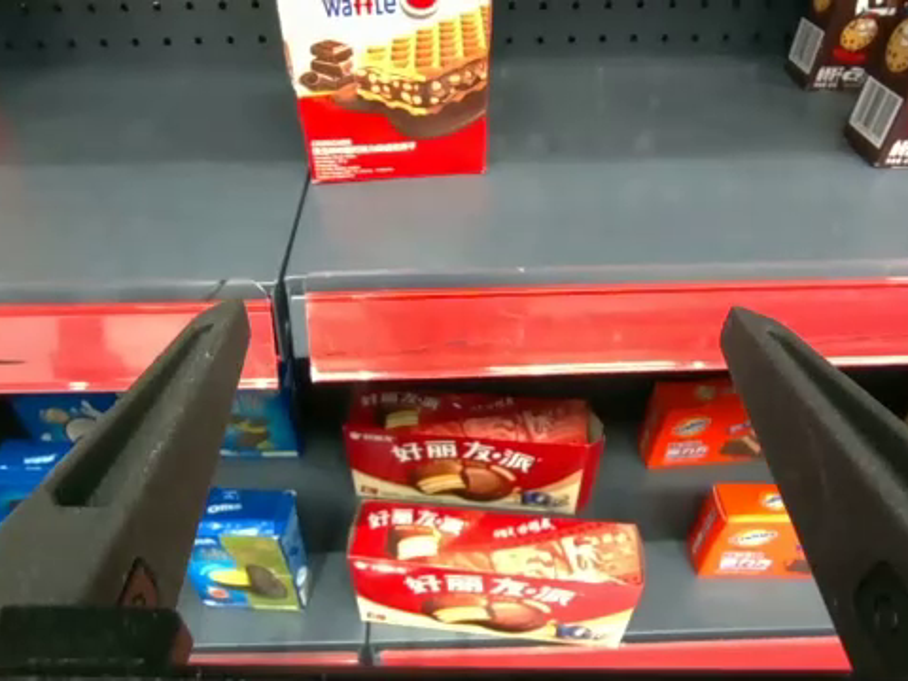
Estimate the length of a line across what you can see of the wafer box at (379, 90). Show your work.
Actual size ≈ 9.0 cm
Opposite edges: (296, 90), (487, 90)
Size in pixels = 487 − 296 = 191 px
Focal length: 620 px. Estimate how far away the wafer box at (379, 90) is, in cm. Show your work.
Distance from the camera = focal length × actual size / size in pixels = 620 × 9.0 / 191 = 29.2 cm
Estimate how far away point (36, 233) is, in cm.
29.0
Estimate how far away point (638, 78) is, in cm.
42.9
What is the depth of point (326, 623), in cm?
53.6
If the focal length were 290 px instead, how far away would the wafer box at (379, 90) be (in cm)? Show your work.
Distance from the camera = focal length × actual size / size in pixels = 290 × 9.0 / 191 = 13.7 cm
